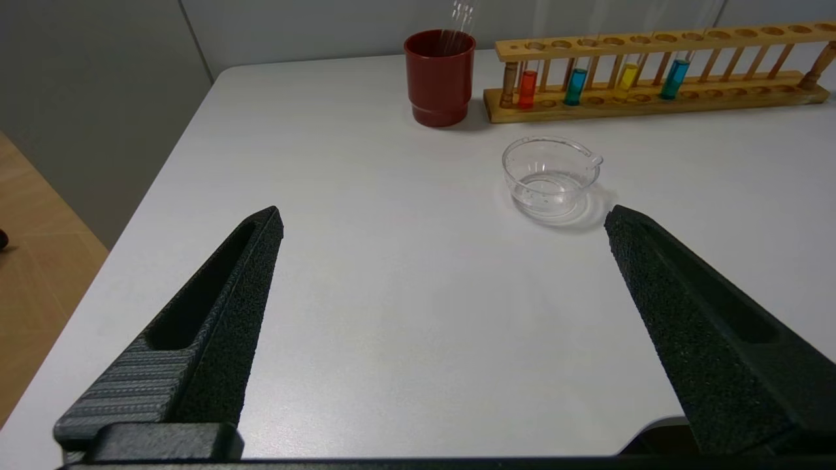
(1) Loading items starting from the right side of the image, is the dark red cup loaded before or after the blue tube near (675, 79)?
Solution: After
(2) Someone directly behind the camera, looking where it looks, wants to face the wooden rack near (753, 89). Should they turn right or left?
Solution: Right
(3) Sweeping sideways from the photo's centre, which direction gets you to the edge without ever passing the wooden rack near (753, 89), right or left?
Solution: Left
